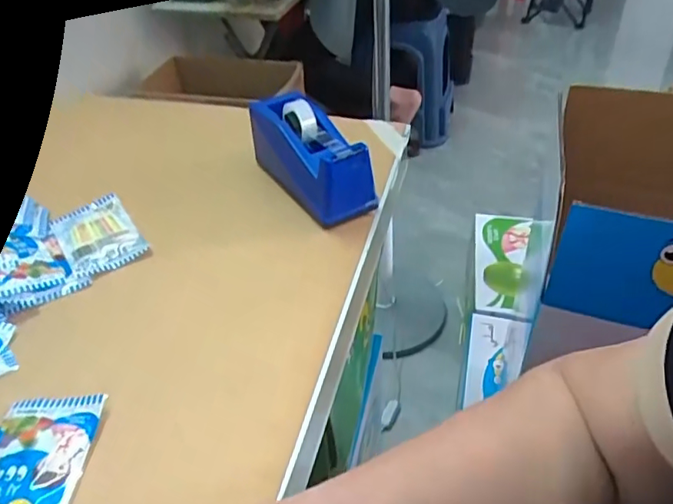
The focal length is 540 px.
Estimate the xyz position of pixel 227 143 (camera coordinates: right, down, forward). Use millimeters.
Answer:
(-128, -128, 637)

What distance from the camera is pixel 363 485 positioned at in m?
0.267

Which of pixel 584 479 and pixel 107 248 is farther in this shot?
pixel 107 248

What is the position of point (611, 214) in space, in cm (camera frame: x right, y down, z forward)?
(20.0, -2.7, 39.4)

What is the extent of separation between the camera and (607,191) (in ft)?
2.049

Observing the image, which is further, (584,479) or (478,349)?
(478,349)

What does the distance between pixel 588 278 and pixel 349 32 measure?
1.829 ft

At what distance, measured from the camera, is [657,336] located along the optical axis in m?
0.280

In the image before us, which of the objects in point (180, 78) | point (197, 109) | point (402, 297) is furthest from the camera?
point (180, 78)

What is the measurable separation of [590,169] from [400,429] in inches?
24.81

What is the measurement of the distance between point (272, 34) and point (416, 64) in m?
0.486

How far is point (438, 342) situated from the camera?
1.186 metres

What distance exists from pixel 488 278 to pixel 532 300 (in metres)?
0.095

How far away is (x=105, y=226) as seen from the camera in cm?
50.1

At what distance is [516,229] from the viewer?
3.713ft

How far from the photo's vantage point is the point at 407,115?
171.7 centimetres

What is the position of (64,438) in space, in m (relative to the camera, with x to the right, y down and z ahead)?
(-0.168, 0.115, 0.334)

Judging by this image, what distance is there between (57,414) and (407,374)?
2.784 ft

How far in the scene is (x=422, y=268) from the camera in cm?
130.9

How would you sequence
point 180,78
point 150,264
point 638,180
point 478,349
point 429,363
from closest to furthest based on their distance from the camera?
point 150,264, point 638,180, point 478,349, point 429,363, point 180,78

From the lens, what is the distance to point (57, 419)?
34.5 cm

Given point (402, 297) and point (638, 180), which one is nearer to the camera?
point (638, 180)
